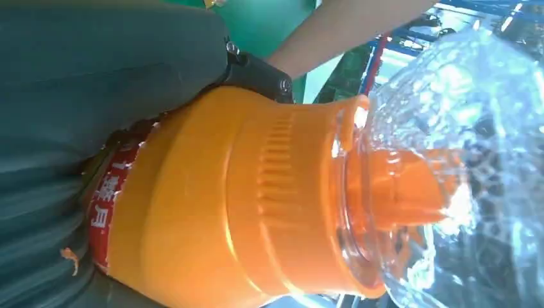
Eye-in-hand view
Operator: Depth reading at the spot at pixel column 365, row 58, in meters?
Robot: about 2.48 meters
